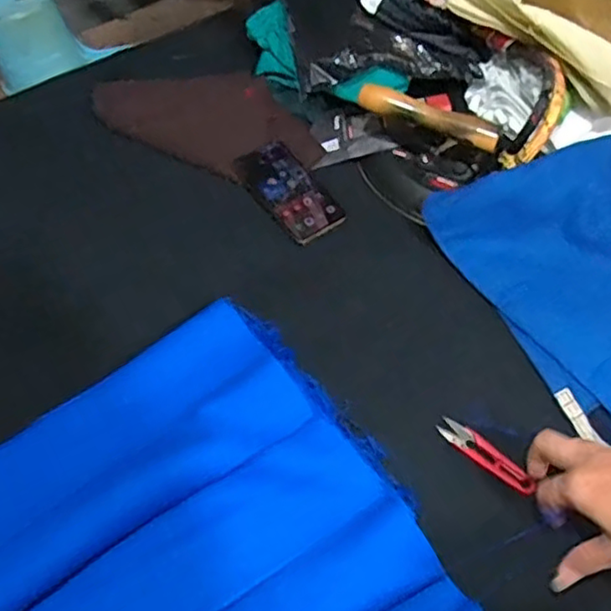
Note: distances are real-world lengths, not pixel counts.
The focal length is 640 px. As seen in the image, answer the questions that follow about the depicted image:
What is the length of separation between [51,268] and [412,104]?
55.5 cm

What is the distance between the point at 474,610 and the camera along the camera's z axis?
1.725ft

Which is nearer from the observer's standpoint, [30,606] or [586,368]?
[30,606]

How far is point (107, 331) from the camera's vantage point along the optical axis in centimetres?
87.1

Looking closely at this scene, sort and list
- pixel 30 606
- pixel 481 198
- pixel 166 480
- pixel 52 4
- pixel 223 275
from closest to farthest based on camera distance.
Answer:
pixel 30 606 → pixel 166 480 → pixel 481 198 → pixel 223 275 → pixel 52 4

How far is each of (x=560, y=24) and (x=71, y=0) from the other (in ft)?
3.637

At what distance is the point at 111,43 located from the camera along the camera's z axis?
1095 mm

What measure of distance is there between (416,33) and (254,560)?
65.1 cm

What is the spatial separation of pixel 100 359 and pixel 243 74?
457mm

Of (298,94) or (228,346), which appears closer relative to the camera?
(228,346)

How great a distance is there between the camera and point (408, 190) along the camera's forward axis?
0.792 metres

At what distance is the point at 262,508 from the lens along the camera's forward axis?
0.600 metres

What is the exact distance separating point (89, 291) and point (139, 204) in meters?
0.141

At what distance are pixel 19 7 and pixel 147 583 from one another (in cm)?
80.2

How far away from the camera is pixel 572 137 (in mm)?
784

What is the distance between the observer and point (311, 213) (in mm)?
784

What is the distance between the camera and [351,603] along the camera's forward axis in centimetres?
57.0

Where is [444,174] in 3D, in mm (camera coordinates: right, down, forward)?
(171, -161, 780)

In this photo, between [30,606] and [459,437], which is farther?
[459,437]

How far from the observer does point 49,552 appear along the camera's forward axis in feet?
1.868

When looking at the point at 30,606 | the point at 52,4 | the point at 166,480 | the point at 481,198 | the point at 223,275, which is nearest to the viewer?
the point at 30,606

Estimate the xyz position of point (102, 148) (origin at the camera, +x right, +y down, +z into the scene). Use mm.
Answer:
(-294, -228, 923)

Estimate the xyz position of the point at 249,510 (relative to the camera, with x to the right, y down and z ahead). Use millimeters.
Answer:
(-53, 193, 601)
